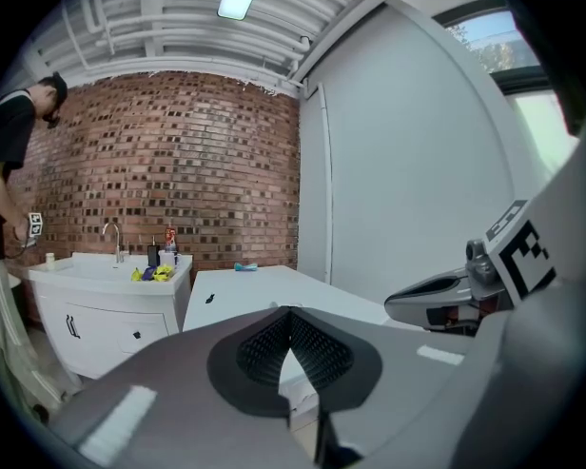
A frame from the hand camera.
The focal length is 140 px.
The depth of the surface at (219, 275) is 72.2 cm.
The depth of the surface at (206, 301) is 42.1 cm.
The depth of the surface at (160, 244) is 74.5 cm.
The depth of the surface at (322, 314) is 9.5 cm.
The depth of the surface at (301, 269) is 120.6 cm.
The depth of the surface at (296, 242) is 125.3 cm.
